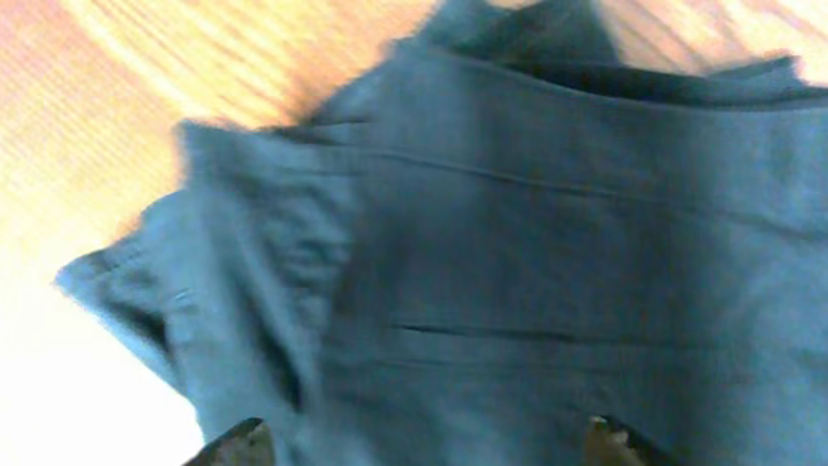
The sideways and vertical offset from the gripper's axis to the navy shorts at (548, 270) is 2.2 inches right and 1.0 inches down.
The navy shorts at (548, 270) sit 5.6 inches from the gripper's fingertips.
